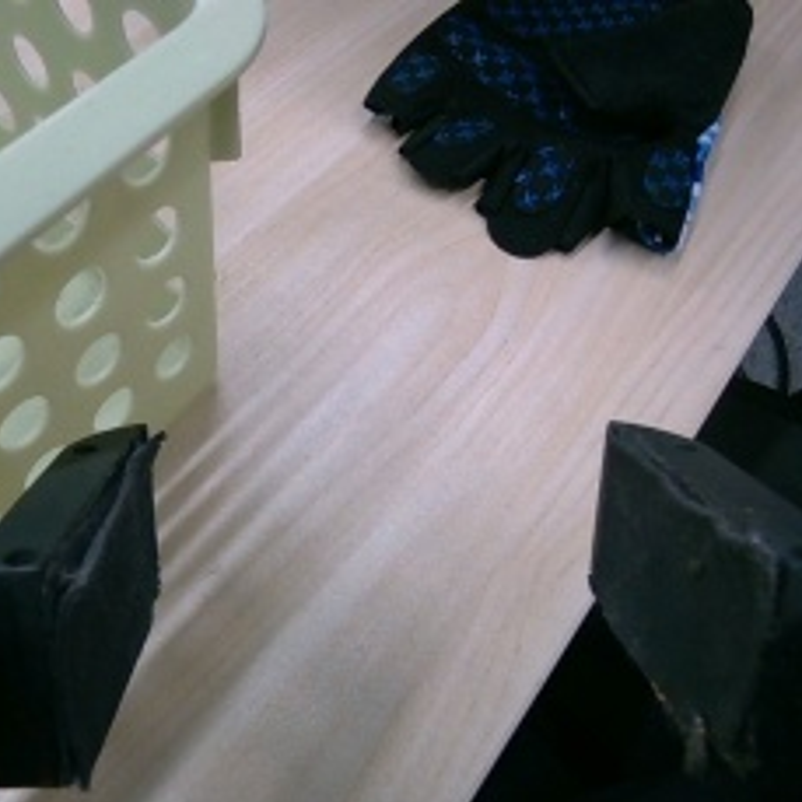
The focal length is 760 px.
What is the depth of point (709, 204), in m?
0.197
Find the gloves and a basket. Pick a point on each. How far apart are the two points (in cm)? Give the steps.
Gloves: at (576, 106), depth ≈ 20.1 cm
Basket: at (33, 194), depth ≈ 7.4 cm
Gap in the image plane ≈ 11.5 cm
Depth gap = 20.1 - 7.4 = 12.7 cm
Distance = √(gap in the image plane² + depth gap²) = √(11.5² + 12.7²) = 17.1 cm
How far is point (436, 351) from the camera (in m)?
0.168
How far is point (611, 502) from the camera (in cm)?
9.2
